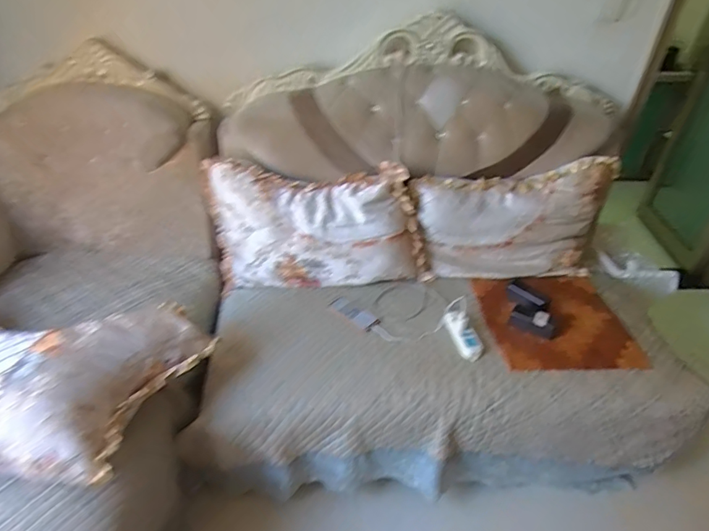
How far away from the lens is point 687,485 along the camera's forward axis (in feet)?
4.529

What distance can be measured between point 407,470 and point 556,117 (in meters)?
1.203

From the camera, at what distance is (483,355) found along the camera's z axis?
130.7 centimetres

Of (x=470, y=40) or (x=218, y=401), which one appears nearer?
(x=218, y=401)

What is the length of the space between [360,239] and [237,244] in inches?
16.94

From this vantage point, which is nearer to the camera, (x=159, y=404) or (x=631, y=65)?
(x=159, y=404)

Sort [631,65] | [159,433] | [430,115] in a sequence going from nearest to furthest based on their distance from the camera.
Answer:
[159,433] → [430,115] → [631,65]

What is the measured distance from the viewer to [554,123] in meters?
1.531

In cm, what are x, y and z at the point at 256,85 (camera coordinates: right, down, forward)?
(-34.1, -62.7, 159.4)

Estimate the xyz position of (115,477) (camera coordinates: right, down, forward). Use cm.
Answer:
(-52.5, 46.7, 99.6)

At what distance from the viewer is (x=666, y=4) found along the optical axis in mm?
1572

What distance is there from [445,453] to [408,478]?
171mm

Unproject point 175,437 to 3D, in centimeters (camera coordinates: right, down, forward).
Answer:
(-47.2, 45.2, 119.7)

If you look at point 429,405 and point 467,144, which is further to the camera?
point 467,144

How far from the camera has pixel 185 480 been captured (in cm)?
124.0

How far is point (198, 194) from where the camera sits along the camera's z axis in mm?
1637

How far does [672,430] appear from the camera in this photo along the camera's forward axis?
1293 mm

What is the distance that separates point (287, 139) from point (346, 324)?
694mm

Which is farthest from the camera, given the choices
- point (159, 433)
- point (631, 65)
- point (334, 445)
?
point (631, 65)

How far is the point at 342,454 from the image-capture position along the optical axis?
1.260 meters

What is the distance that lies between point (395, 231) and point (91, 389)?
0.951 m

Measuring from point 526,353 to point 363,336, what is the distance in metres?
0.460

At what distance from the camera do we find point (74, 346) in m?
1.019
